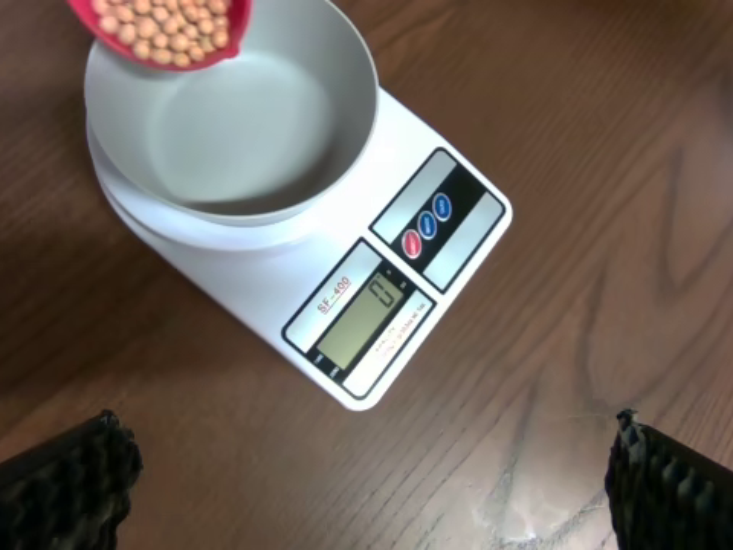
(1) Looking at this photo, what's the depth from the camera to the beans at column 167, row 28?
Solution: 20.2 cm
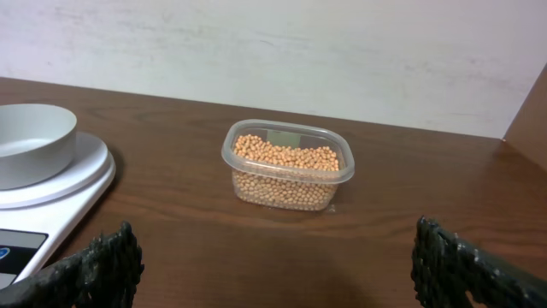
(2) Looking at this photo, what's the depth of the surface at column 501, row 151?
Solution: 57.8 cm
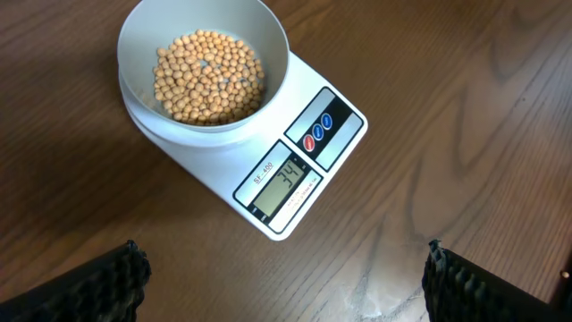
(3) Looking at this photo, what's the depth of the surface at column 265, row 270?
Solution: 26.0 cm
